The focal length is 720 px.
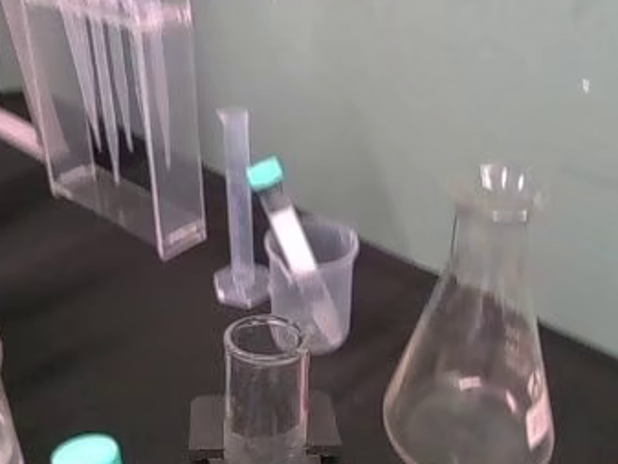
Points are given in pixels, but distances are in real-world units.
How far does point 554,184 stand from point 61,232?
1.552ft

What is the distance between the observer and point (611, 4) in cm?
63.1

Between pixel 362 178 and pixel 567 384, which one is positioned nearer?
pixel 567 384

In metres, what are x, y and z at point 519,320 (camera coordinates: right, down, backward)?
(0.095, 0.039, -0.351)

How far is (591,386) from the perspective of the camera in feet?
1.447

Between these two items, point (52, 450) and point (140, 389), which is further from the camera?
point (140, 389)

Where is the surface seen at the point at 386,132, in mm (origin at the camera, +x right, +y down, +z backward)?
(89, -118, -861)

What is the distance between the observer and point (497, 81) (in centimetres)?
73.4

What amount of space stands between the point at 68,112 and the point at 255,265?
8.85 inches

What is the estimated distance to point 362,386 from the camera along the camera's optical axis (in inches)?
17.33

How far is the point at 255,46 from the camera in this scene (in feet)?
3.132

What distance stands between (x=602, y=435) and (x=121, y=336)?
28.5 cm

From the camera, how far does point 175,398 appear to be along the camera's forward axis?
427mm

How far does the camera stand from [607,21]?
0.639 metres

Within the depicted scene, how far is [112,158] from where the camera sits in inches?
23.14

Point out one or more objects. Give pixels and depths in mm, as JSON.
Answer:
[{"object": "test tube", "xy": [266, 409], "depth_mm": 149}]

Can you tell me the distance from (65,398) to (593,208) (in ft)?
1.720

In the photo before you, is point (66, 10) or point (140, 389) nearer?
point (140, 389)
